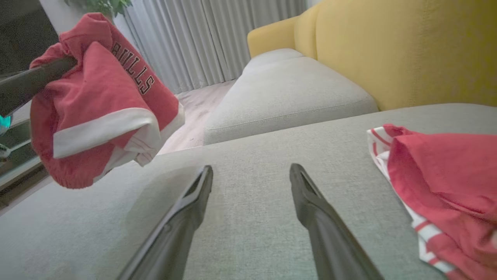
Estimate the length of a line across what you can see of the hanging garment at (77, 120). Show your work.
Real size ≈ 14.8 cm
Edges: (37, 154), (146, 63)
Size in pixels = √((146 - 37)² + (154 - 63)²) = 142 px
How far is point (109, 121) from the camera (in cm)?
17.3
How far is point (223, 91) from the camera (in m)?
2.799
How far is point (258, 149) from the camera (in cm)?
33.3
